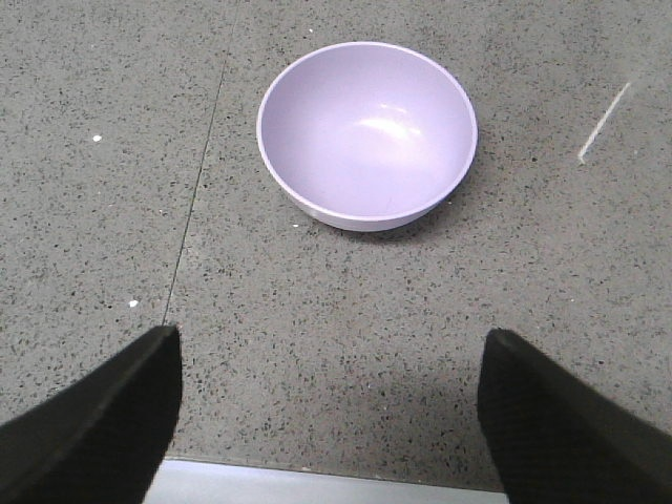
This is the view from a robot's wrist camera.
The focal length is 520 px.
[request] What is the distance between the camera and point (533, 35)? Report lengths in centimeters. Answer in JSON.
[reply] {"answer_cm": 42.5}
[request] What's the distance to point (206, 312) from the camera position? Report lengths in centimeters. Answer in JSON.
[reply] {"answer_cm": 32.3}
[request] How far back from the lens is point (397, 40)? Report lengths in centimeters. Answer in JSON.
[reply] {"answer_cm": 42.0}
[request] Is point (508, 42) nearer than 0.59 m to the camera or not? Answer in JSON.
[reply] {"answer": true}
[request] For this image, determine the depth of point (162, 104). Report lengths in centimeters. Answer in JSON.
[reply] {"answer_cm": 39.2}
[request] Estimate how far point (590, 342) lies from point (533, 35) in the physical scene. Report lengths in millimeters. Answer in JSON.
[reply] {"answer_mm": 252}
